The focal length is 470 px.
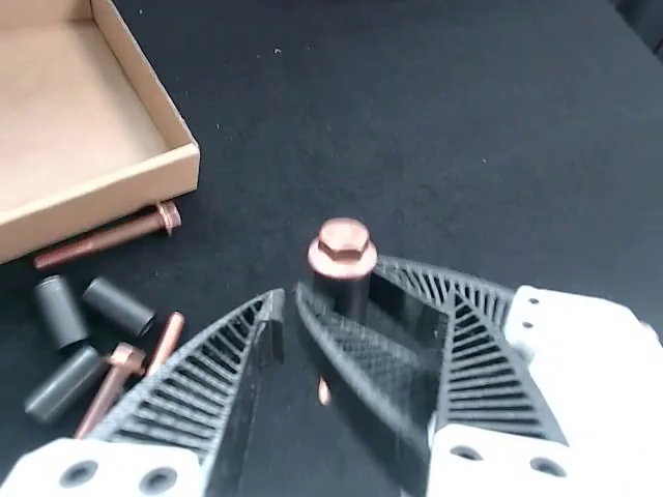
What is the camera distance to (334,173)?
1.003 feet

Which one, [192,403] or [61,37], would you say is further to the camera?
[61,37]

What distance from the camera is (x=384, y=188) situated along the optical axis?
0.32 metres

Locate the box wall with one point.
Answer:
(103, 197)

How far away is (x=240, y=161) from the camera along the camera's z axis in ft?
0.94

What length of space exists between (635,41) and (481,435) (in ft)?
1.79

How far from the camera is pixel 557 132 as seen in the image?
0.39 metres

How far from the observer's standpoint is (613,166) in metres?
0.40

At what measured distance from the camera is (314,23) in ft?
1.12

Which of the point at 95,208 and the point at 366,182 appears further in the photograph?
the point at 366,182

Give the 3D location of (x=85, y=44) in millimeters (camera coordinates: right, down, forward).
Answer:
(-139, -116, 278)

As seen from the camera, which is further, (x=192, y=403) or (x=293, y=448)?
(x=293, y=448)

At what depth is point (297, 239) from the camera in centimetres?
28.2

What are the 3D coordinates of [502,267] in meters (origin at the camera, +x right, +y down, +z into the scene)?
(0.125, 0.018, 0.326)

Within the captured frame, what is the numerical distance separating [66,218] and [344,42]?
0.23 metres

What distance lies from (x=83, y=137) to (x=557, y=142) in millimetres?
347

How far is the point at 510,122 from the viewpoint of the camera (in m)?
0.38

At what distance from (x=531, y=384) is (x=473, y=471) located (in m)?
0.02
